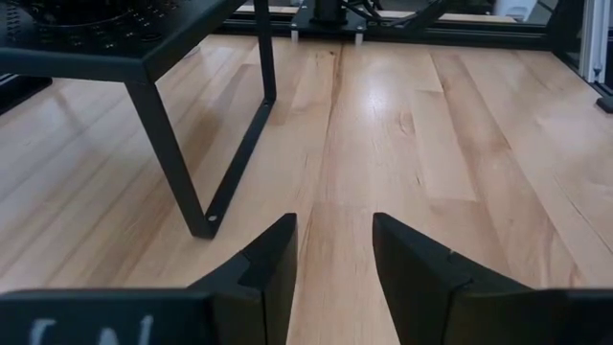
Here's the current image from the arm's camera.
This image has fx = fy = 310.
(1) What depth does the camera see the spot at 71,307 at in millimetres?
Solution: 34 millimeters
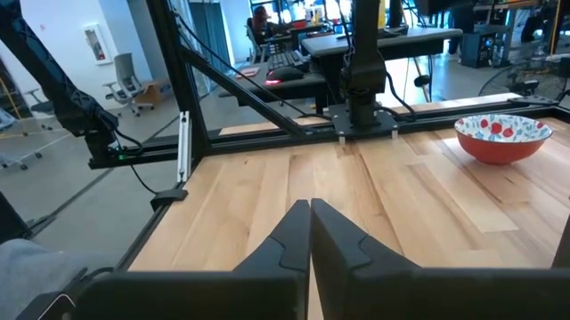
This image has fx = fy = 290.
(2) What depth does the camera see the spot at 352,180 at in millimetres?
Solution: 464 millimeters
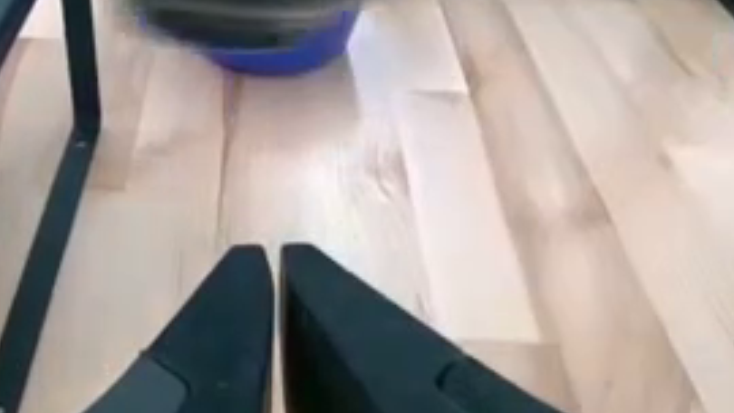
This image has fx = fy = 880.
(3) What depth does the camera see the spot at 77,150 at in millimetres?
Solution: 436 millimeters
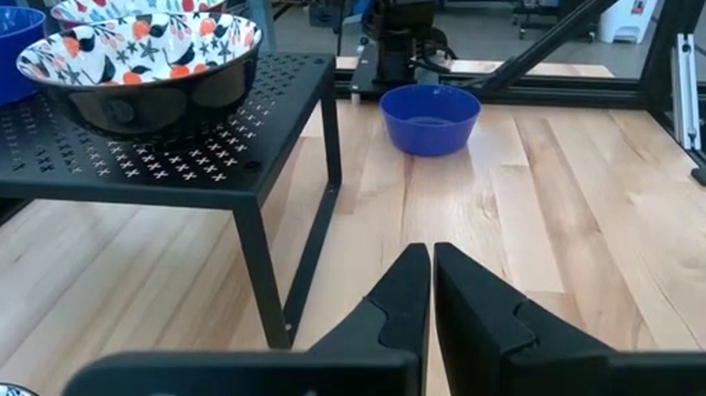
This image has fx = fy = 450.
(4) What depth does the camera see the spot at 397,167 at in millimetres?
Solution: 499 millimeters
